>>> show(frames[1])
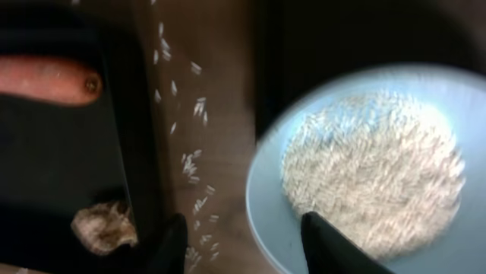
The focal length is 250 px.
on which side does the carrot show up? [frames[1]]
left
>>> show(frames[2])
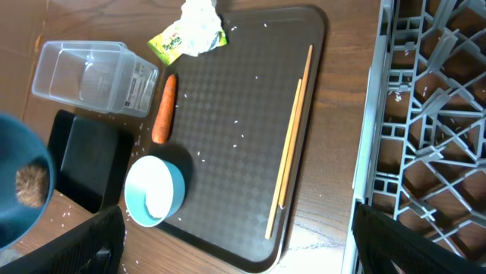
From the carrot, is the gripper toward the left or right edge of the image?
right
